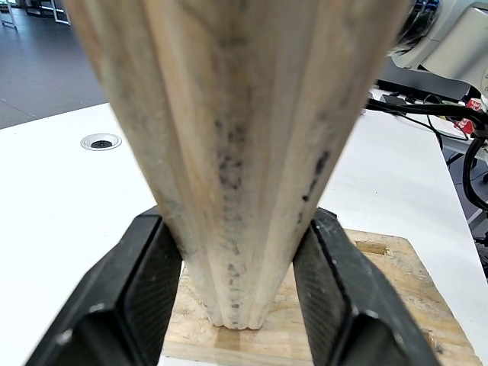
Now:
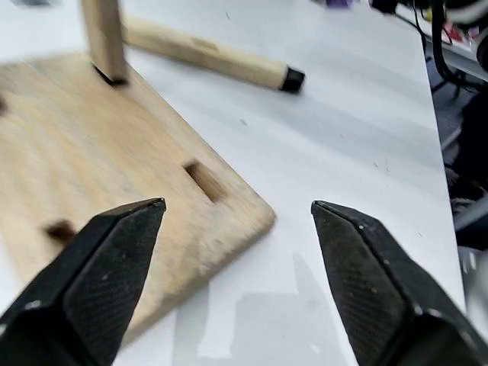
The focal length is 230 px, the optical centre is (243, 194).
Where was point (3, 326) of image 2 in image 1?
on the gripper
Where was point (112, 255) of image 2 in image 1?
on the gripper
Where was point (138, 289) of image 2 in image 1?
on the gripper
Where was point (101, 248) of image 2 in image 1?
on the gripper
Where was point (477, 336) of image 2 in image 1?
on the gripper
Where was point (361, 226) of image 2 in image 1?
on the gripper
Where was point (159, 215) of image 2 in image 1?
on the gripper
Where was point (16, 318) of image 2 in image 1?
on the gripper
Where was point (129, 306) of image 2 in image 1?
on the gripper
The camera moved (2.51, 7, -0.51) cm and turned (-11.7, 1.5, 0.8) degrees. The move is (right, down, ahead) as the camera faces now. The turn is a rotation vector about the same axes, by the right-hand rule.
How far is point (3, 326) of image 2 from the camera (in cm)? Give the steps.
Match in image 1: it moves with the camera, so can't triangulate
Depth ≈ 5.8 cm
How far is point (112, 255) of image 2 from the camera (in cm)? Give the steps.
Match in image 1: it moves with the camera, so can't triangulate
Depth ≈ 6.5 cm
